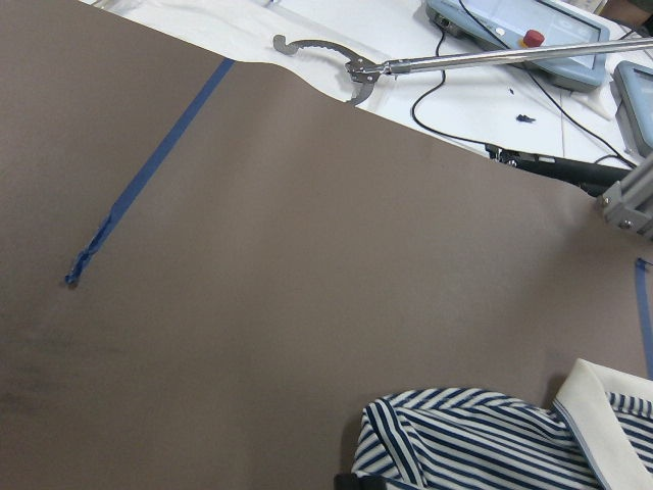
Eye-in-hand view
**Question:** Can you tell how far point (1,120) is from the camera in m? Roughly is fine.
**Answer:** 0.34 m

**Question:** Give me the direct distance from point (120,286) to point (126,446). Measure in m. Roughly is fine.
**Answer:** 0.09 m

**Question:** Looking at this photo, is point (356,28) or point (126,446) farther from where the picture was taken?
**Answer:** Point (356,28)

